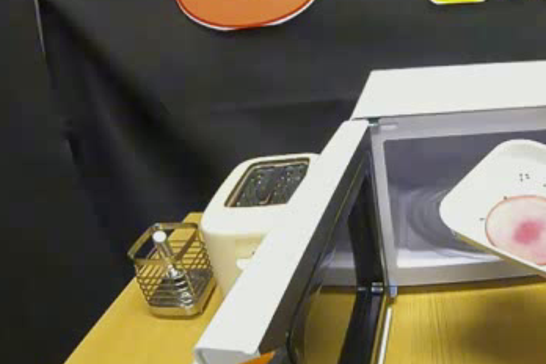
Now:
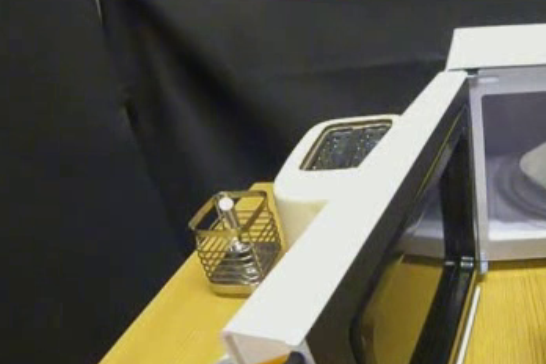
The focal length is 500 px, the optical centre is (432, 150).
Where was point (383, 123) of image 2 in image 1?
[302, 161]
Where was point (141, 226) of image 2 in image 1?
[82, 254]
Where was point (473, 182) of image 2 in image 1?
[378, 218]
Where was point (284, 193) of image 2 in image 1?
[210, 227]
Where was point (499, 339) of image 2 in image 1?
[412, 353]
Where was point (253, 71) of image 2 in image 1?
[186, 106]
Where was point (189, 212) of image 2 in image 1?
[127, 241]
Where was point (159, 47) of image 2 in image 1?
[99, 82]
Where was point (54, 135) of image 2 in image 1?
[2, 166]
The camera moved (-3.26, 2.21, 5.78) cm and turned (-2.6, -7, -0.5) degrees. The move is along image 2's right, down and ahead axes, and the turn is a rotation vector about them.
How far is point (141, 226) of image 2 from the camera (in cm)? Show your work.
In image 1: (82, 254)
Lens distortion: too large to triangulate
Estimated depth ≈ 83.2 cm
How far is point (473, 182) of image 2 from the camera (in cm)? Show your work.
In image 1: (378, 218)
Lens distortion: too large to triangulate
Estimated depth ≈ 50.2 cm
